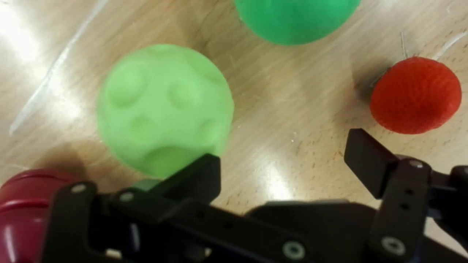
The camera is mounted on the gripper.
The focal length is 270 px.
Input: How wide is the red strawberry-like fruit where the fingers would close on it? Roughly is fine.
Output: 4 centimetres
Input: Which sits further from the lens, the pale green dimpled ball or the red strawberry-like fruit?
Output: the red strawberry-like fruit
